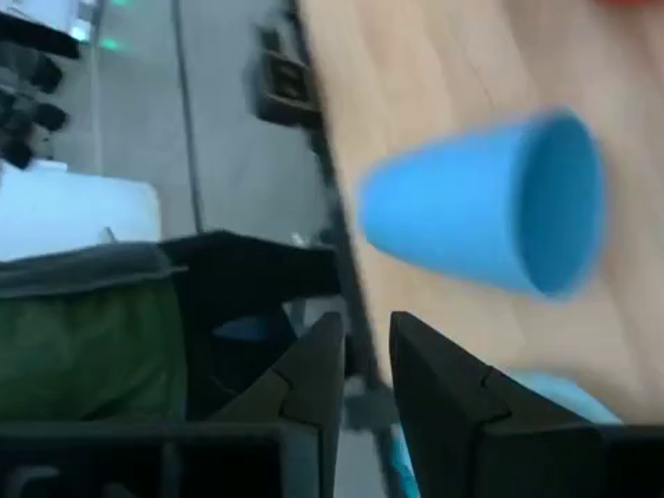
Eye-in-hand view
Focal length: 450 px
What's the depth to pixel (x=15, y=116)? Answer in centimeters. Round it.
53 cm

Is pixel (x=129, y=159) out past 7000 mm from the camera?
no

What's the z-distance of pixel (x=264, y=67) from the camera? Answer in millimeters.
333 mm

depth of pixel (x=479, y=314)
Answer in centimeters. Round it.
25 cm

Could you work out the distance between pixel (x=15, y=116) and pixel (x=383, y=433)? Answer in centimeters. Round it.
55 cm

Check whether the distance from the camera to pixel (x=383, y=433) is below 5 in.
no

